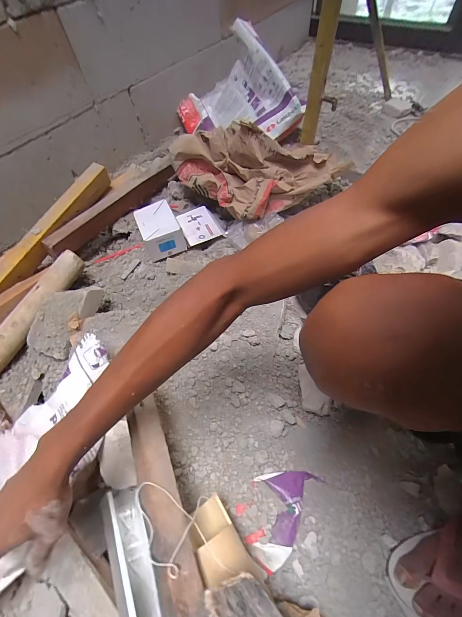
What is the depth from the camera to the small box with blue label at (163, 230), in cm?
77.1
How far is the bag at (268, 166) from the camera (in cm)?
79.6
